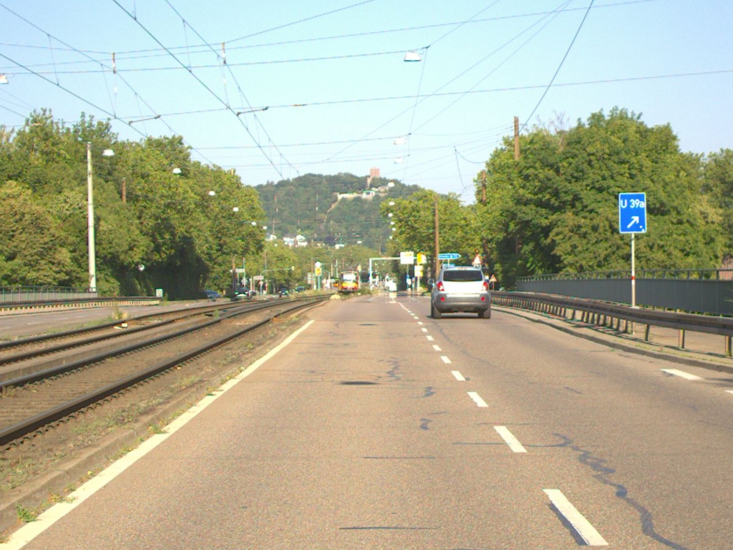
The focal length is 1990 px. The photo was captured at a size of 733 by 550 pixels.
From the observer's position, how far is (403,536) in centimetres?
1169

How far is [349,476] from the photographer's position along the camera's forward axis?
595 inches

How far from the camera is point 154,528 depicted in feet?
39.4

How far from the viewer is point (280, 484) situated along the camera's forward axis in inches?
574

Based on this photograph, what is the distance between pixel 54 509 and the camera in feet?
41.8

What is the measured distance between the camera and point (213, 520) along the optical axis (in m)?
12.4

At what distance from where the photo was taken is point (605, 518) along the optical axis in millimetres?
12515

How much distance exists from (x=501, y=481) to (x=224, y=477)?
6.85ft

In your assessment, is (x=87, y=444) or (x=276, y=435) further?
(x=276, y=435)

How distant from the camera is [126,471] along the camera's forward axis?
15.4m

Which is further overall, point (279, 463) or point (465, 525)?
point (279, 463)

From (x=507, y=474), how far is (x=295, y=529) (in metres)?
3.65

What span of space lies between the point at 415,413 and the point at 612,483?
7359mm

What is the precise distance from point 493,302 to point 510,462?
46550 millimetres

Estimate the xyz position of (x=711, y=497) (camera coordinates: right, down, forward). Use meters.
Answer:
(2.39, 1.53, 13.74)

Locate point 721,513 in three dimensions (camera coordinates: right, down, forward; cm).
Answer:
(231, 154, 1291)

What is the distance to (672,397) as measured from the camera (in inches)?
978

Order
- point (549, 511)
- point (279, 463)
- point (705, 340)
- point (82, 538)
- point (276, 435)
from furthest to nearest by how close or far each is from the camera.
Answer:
point (705, 340)
point (276, 435)
point (279, 463)
point (549, 511)
point (82, 538)

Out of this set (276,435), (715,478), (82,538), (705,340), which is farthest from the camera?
(705,340)

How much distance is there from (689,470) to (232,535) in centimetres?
516

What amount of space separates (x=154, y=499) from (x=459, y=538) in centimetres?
274

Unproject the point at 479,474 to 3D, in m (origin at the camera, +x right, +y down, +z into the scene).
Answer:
(0.88, 1.53, 15.38)
